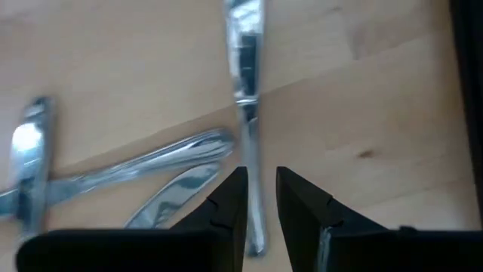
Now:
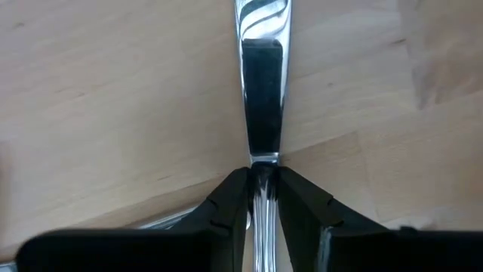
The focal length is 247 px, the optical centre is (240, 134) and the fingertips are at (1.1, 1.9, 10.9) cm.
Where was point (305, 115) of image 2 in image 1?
[273, 65]
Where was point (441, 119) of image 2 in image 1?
[371, 67]
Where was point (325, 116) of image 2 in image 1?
[287, 66]
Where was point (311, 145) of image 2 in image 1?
[279, 87]
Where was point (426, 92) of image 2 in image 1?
[357, 47]
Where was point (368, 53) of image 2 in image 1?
[314, 19]
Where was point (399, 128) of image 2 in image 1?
[341, 74]
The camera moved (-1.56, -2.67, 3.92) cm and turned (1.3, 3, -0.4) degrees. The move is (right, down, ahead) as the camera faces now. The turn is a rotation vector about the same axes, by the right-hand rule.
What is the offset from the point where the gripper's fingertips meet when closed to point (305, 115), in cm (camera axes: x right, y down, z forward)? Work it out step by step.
In image 1: (273, 65)
Lens distortion: small
With the camera's turn undone = (273, 65) rotated by (-1.3, -3, 0.4) degrees = (260, 72)
Parallax in x = 260 − 305 = -45 px
Pixels from centre = 260 − 240 = 20 px
Depth = (focal length × move right − pixels from centre × move ahead) ÷ parallax = (247 × (-1.56) − 20 × 3.92) ÷ (-45) = (-385.32 − 78.4) ÷ (-45) = -463.72 ÷ (-45) = 10.3 cm
Right of the camera = (x − centre x) × depth ÷ focal length = (305 − 240) × 10.3 ÷ 247 = 2.7 cm
Down from the camera = (y − centre y) × depth ÷ focal length = (115 − 134) × 10.3 ÷ 247 = -0.8 cm
Offset = (right, down, depth) − fingertips = (2.7, -0.8, 10.3) − (1.1, 1.9, 10.9) = (1.6, -2.7, -0.6) cm
Between the fingers? no
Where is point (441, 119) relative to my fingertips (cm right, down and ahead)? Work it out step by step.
In image 1: (371, 67)
Lens distortion: small
With the camera's turn undone = (371, 67) rotated by (-1.3, -3, 0.4) degrees = (355, 75)
Parallax in x = 355 − 441 = -86 px
Pixels from centre = 355 − 240 = 115 px
Depth = (focal length × move right − pixels from centre × move ahead) ÷ parallax = (247 × (-1.56) − 115 × 3.92) ÷ (-86) = (-385.32 − 450.8) ÷ (-86) = -836.12 ÷ (-86) = 9.7 cm
Right of the camera = (x − centre x) × depth ÷ focal length = (441 − 240) × 9.7 ÷ 247 = 7.9 cm
Down from the camera = (y − centre y) × depth ÷ focal length = (119 − 134) × 9.7 ÷ 247 = -0.6 cm
Offset = (right, down, depth) − fingertips = (7.9, -0.6, 9.7) − (1.1, 1.9, 10.9) = (6.8, -2.5, -1.2) cm
Between the fingers? no
